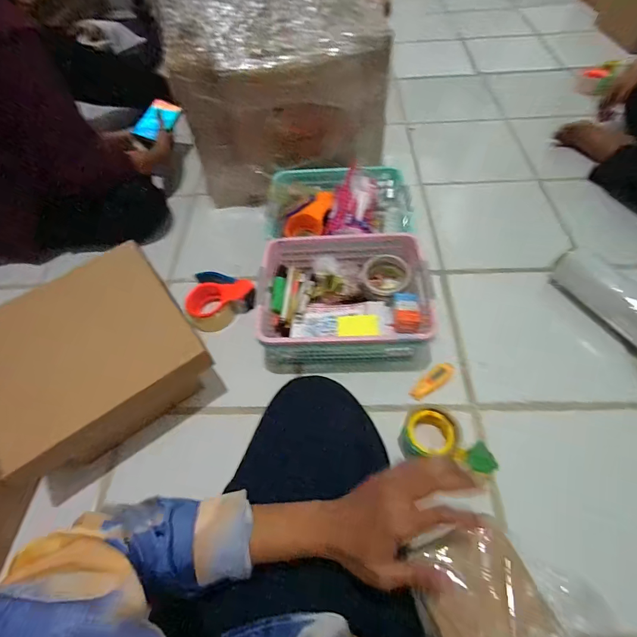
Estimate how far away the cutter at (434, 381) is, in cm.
65.4
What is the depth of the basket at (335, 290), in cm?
71.1
